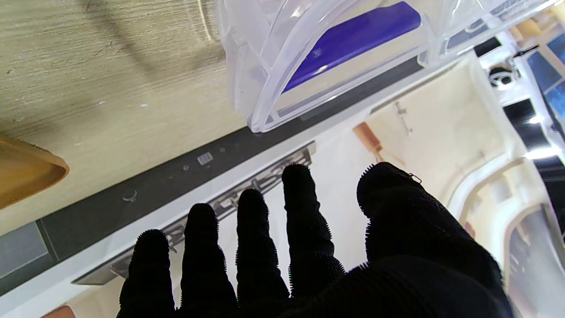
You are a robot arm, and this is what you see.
### Say whether the point at (79,258) is located less than 720 mm from the camera that shot this. Answer in JSON.
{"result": true}

### Tell me how far into the scene the point at (541,261) sits, measured from the camera. (in millimetres) Answer in JSON.
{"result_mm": 808}

### Less than 500 mm between the lens and the point at (164,194)? Answer in JSON.
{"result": true}

### What is the distance between the camera and the point at (47,134) in millimetres? Answer in JSON.
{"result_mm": 164}

### the point at (220,109) further than 220 mm from cam
Answer in JSON.
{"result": true}

### If I'm looking through this camera, how far away is the point at (66,103) in millimetres? Answer in JSON.
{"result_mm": 145}

### How far back from the lens is the point at (182,130) in millimetres? Answer in JSON.
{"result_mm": 309}

